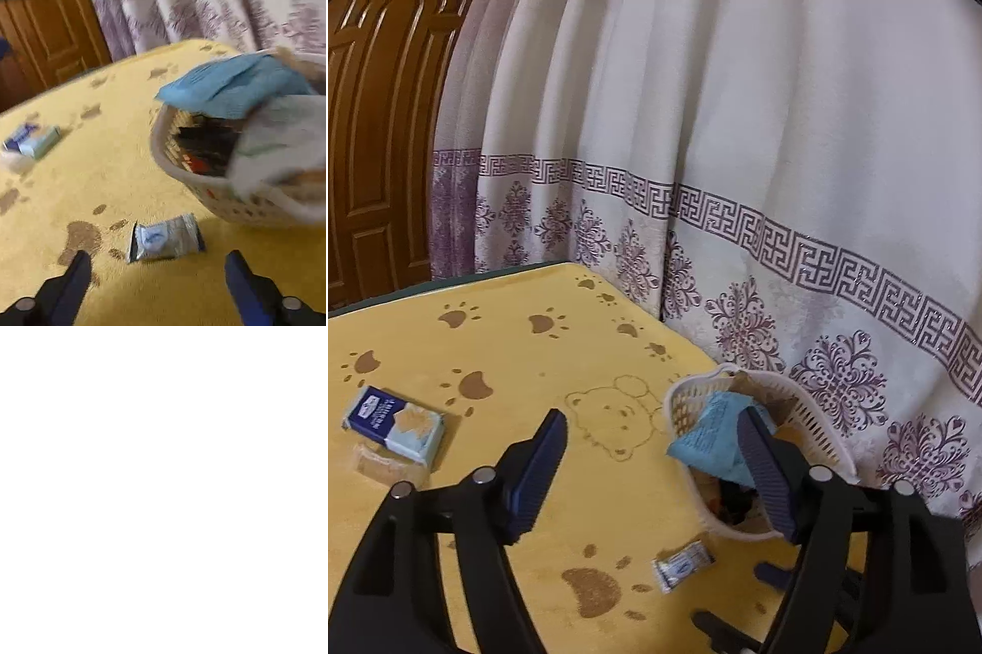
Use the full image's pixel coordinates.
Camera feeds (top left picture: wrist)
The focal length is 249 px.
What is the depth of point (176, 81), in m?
0.162
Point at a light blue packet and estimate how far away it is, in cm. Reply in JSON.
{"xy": [236, 89], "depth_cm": 13.0}
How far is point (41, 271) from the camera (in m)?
0.183
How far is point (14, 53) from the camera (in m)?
1.042
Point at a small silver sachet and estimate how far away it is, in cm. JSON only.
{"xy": [165, 237], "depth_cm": 15.9}
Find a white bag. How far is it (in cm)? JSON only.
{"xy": [309, 137], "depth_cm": 9.4}
